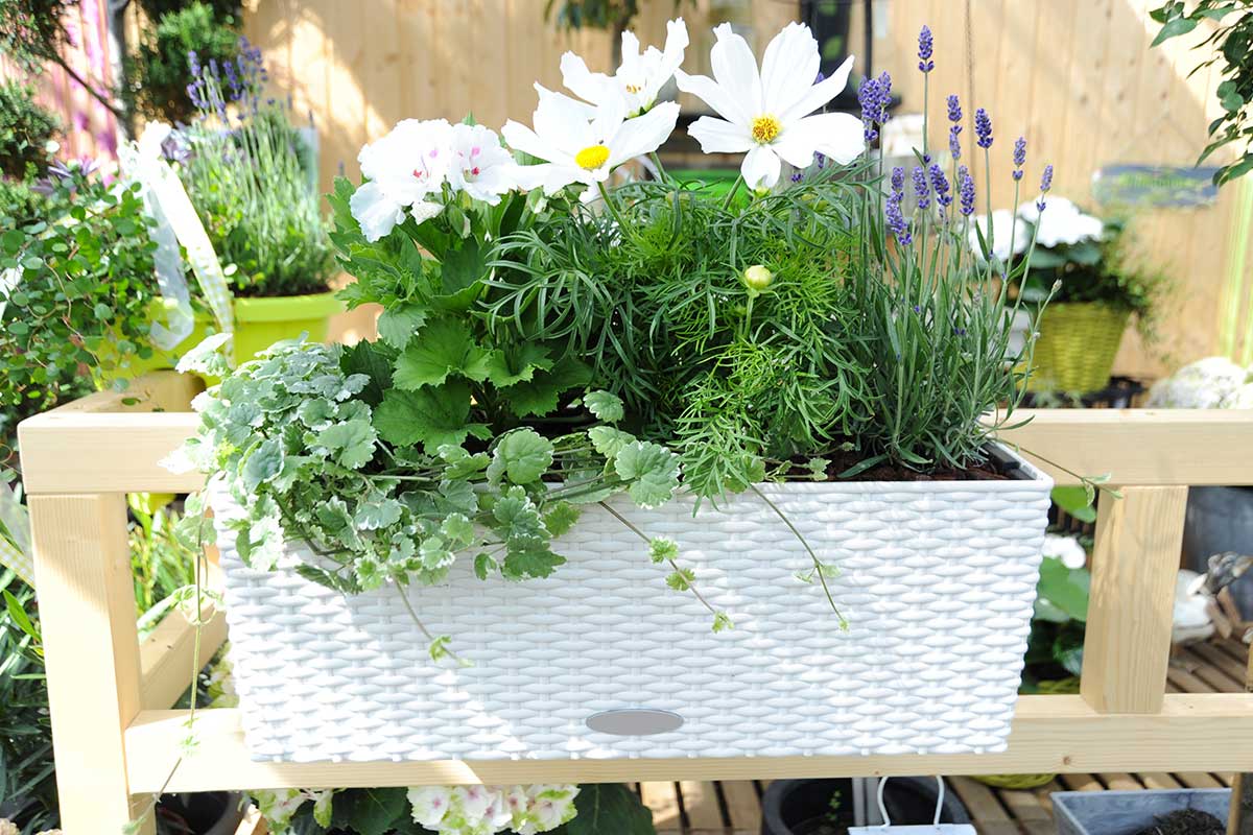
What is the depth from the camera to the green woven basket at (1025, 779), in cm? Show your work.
Edge pixels: (1076, 678), (1002, 790)
Actual size parallel to the image plane ≈ 23.7 cm
Size in pixels = √((1076 - 1002)² + (790 - 678)²) = 134 px
Focal length ≈ 990 px
Depth = focal length × actual size / size in pixels = 990 × 23.7 / 134 = 175.1 cm
